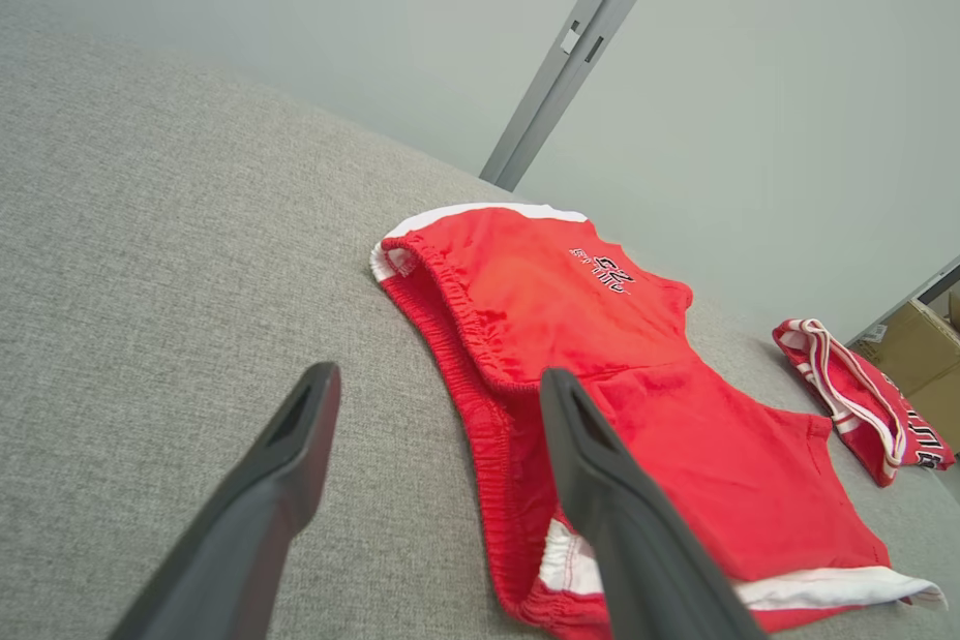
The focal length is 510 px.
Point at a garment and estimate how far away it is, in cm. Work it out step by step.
Position in the image: (891, 437)
Endpoints: (796, 320), (912, 464)
Size in the image = √((912 − 796)² + (464 − 320)²) = 185 px
Physical size ≈ 14.8 cm
Distance = focal length × physical size ÷ size in the image = 510 × 14.8 ÷ 185 = 40.8 cm
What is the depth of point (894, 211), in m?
0.812
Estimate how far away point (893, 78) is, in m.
0.680
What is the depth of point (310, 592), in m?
0.152
